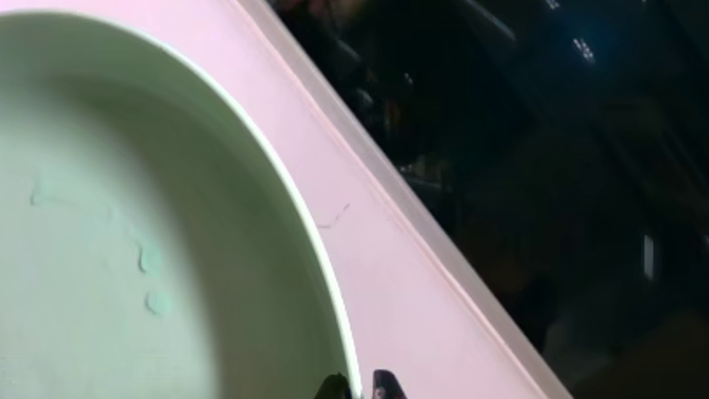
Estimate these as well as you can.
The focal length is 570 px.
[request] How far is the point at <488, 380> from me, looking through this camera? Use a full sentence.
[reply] In this image, the depth of the point at <488, 380> is roughly 554 millimeters.
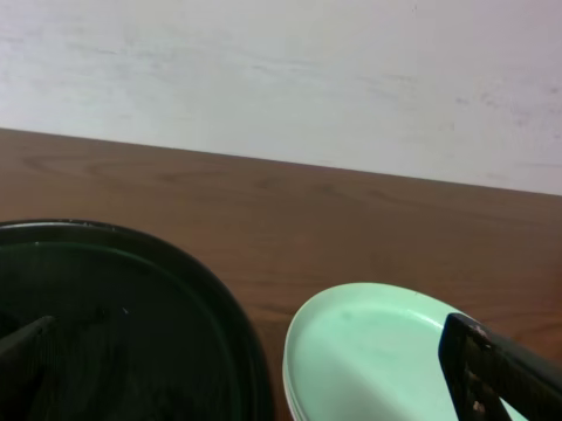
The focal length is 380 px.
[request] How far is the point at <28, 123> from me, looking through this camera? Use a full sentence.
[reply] In this image, the depth of the point at <28, 123> is roughly 573 millimeters.
